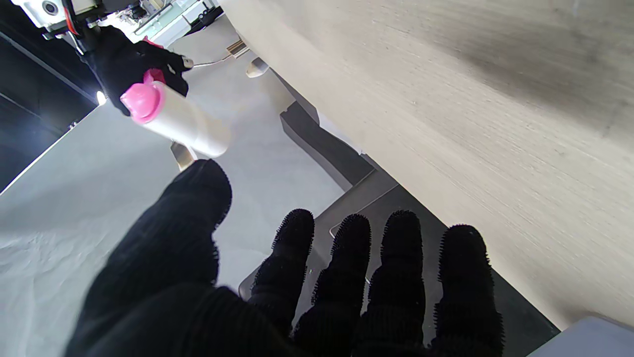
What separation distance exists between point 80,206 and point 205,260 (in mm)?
1016

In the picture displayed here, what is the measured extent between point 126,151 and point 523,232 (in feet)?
3.325

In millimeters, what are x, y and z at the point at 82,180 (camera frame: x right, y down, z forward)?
(-741, -18, 874)

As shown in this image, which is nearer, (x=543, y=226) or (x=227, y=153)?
(x=543, y=226)

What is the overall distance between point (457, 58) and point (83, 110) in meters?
6.464

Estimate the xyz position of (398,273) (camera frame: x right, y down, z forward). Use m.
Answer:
(0.034, 0.033, 0.102)

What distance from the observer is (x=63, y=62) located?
15.356ft

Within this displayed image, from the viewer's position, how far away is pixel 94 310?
0.174 ft

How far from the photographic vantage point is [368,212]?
0.540 metres

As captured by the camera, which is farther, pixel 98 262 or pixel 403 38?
pixel 98 262

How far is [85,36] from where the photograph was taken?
28.9 centimetres

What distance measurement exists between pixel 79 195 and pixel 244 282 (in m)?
0.699

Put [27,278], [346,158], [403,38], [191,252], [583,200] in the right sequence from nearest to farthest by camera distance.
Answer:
[191,252] < [583,200] < [403,38] < [346,158] < [27,278]

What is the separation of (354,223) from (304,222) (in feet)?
0.080

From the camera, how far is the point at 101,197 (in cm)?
82.0

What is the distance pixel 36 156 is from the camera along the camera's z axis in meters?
3.608

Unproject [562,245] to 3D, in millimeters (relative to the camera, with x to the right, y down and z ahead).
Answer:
(198, 47, 208)

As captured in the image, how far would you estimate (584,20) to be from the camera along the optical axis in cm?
10.5

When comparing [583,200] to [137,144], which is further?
[137,144]

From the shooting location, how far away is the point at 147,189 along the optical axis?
787 mm

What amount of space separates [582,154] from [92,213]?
102.3cm

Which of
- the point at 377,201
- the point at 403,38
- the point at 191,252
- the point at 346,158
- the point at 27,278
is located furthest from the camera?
the point at 27,278

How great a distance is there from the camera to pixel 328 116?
55.8 centimetres
